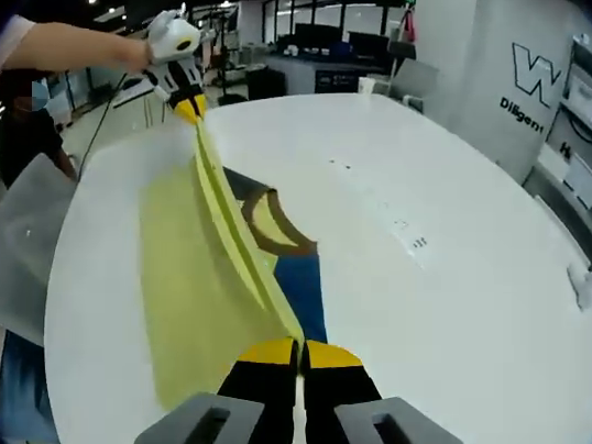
How much distance separates the camera from the spot at (347, 37)? A rough figure will do.
Looks like 114 in.
How far apart are the spot at (347, 37) and the spot at (372, 213) in real space, point to point? A rough figure will do.
Straight line: 159 in.
Give me the range from the camera to the spot at (418, 211). A rough figure will do.
14 in.
